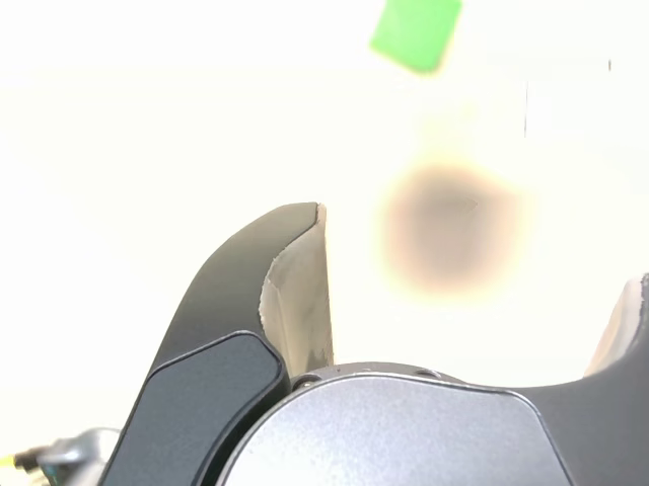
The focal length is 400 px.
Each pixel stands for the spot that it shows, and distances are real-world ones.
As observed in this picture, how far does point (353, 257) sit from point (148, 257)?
0.168 meters

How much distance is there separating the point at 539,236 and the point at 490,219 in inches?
1.53

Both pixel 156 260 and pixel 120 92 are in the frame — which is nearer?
pixel 120 92

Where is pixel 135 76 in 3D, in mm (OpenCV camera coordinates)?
(-129, -116, 271)

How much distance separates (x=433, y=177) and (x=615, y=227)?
5.24 inches

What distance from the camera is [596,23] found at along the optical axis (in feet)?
0.762

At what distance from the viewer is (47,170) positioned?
0.996 feet

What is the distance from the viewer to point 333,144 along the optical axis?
0.901 feet

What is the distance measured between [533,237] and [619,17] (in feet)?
0.461

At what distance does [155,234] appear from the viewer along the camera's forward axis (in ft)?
1.035

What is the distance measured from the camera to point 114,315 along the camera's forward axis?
1.148ft

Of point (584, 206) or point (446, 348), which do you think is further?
point (446, 348)

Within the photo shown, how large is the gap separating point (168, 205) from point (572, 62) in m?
0.291

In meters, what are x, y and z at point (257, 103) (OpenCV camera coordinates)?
(-0.044, -0.096, 0.270)

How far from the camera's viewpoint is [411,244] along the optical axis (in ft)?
0.973

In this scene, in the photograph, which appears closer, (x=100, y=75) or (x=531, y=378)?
(x=100, y=75)

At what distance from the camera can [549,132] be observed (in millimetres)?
257

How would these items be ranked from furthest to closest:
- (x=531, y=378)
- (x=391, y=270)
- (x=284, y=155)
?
(x=531, y=378)
(x=391, y=270)
(x=284, y=155)

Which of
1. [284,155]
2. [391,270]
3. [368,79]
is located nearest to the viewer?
[368,79]

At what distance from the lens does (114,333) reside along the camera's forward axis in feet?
1.174

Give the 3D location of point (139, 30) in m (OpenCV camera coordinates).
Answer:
(-0.121, -0.141, 0.260)

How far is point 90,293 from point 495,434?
1.209 feet

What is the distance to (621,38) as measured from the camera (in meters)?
0.234
